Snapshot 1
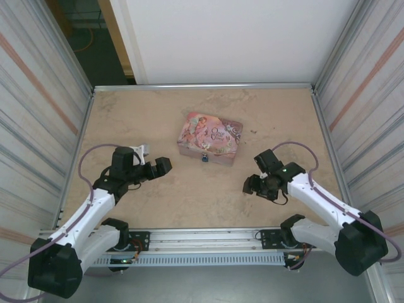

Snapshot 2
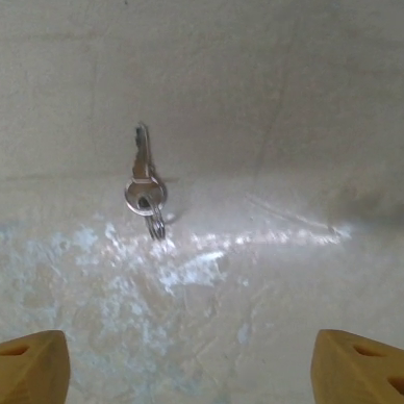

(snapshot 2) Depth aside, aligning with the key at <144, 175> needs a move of 0.6 inches to the left and 0.7 inches up.
